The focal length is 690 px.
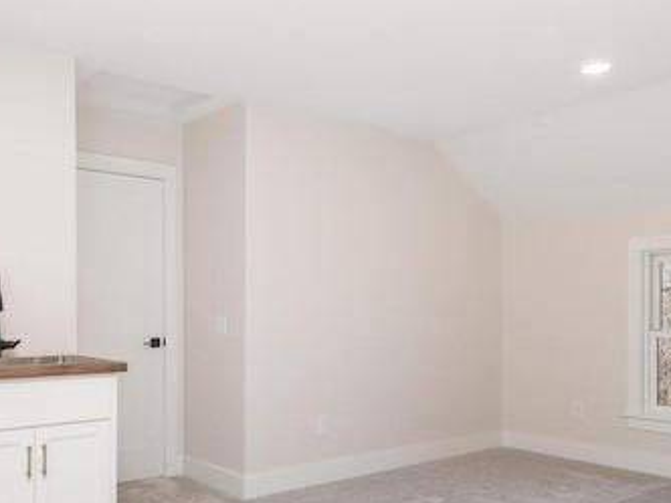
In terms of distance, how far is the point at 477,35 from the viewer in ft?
11.0

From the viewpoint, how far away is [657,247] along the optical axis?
16.7ft

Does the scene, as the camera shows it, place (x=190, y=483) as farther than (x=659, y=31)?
Yes

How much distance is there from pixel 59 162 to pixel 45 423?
4.27 feet

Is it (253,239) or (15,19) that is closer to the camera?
(15,19)

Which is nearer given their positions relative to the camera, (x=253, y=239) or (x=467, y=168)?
(x=253, y=239)

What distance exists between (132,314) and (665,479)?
12.3 feet

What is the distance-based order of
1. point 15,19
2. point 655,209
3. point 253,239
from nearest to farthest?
point 15,19, point 253,239, point 655,209

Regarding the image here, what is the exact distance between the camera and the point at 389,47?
3474mm

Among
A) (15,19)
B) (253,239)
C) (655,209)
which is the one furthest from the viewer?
(655,209)

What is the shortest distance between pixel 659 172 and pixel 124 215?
3.52 meters

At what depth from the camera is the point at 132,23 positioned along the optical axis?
3079 millimetres

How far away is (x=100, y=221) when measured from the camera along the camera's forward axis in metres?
4.30

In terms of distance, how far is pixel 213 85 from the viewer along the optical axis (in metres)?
3.98

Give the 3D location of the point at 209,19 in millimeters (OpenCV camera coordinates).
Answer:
(-564, -1015, 3080)

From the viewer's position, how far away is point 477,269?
5.73m

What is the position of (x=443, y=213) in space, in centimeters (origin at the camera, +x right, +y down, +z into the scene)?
(81, -28, 545)

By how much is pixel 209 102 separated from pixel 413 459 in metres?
2.89

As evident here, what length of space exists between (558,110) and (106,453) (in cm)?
344

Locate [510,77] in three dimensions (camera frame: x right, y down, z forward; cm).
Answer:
(94, -94, 396)

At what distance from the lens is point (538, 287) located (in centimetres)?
571

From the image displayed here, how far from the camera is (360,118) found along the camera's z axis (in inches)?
185

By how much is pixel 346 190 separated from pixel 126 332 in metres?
1.75
